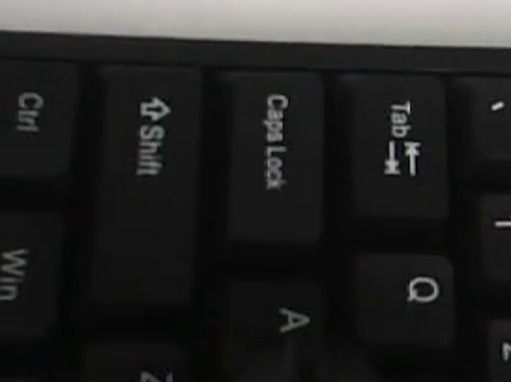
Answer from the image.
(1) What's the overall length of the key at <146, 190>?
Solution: 0.038 metres
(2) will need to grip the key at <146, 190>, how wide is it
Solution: 0.015 metres
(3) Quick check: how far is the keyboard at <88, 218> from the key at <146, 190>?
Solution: 0.009 metres
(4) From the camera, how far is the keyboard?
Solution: 0.135 metres
